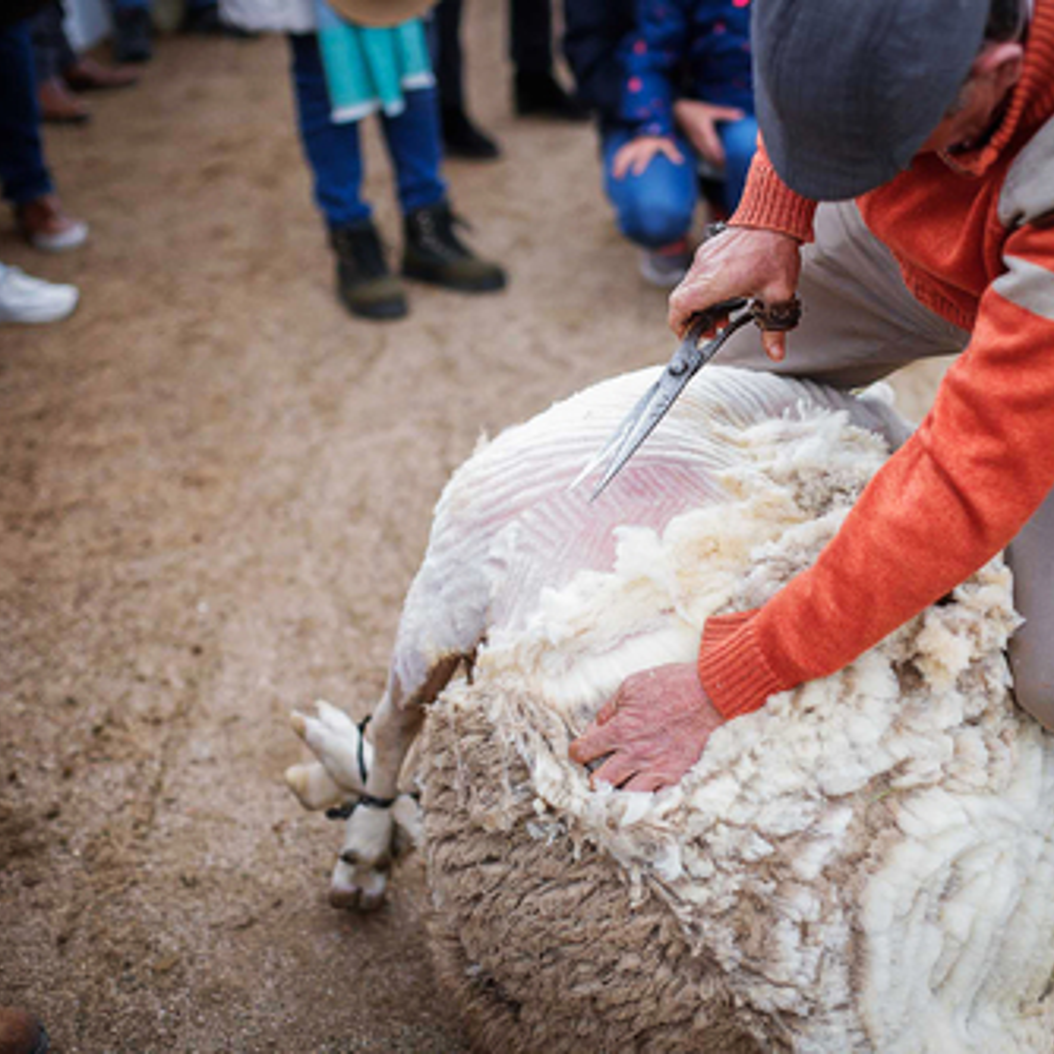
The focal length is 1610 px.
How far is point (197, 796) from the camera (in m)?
2.239
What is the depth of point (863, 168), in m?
1.367
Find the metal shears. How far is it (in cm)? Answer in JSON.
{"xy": [683, 377], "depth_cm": 171.6}
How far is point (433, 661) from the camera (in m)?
1.763
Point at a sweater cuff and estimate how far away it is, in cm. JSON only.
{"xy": [736, 667], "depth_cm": 156.7}
